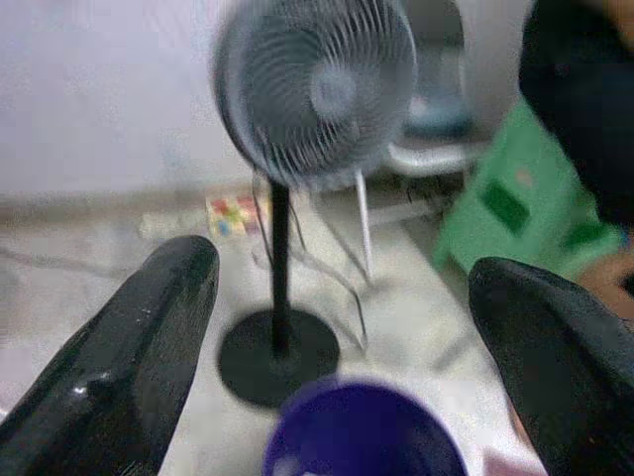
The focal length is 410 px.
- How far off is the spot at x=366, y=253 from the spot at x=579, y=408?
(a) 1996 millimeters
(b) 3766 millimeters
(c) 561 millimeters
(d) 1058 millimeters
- d
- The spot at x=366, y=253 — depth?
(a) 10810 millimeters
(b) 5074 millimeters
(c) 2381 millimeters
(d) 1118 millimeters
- d
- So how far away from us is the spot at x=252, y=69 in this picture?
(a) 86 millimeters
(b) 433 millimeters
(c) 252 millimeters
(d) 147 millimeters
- b
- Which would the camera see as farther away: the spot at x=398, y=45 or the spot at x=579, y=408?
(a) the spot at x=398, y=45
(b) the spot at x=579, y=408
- a
